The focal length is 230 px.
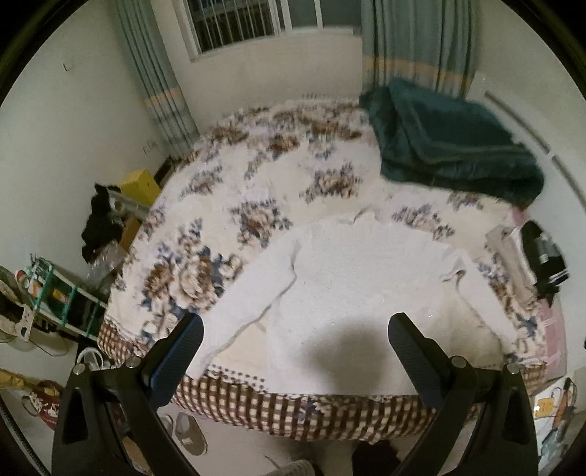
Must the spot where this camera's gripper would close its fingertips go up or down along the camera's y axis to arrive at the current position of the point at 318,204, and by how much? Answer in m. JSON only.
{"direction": "up", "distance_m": 0.189}

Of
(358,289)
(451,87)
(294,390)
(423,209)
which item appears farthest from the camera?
(451,87)

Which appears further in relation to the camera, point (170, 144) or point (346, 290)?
point (170, 144)

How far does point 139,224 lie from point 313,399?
1560 mm

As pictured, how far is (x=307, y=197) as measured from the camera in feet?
2.624

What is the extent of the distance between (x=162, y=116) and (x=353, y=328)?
2.163 meters

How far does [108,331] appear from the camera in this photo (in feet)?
1.960

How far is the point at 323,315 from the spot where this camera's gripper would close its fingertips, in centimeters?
44.2

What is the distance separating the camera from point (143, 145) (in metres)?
1.575

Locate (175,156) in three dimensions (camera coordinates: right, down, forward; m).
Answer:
(-1.194, -0.933, 1.911)

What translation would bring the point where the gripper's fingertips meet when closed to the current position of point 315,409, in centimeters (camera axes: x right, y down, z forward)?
(5.0, 33.8, 28.8)

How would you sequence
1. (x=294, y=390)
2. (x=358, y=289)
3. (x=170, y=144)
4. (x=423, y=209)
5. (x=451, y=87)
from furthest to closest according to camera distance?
1. (x=170, y=144)
2. (x=451, y=87)
3. (x=423, y=209)
4. (x=358, y=289)
5. (x=294, y=390)

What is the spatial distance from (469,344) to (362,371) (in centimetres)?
31.9

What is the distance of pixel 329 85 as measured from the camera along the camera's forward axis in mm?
1343

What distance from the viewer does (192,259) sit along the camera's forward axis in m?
0.711

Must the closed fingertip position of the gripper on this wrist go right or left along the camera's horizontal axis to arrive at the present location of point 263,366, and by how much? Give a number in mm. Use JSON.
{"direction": "left", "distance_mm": 73}

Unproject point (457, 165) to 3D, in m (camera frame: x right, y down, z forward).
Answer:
(0.598, -0.303, 0.617)

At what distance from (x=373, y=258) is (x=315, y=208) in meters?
0.269

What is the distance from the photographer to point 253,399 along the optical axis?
0.440m

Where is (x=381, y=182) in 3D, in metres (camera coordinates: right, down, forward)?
(0.340, -0.256, 0.797)

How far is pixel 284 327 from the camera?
0.540 metres

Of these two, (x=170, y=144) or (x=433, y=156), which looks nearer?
(x=433, y=156)

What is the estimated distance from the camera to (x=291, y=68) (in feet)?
4.182

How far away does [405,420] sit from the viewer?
14.30 inches

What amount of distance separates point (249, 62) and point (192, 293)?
167.6 cm

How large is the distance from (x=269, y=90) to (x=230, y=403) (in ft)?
6.302
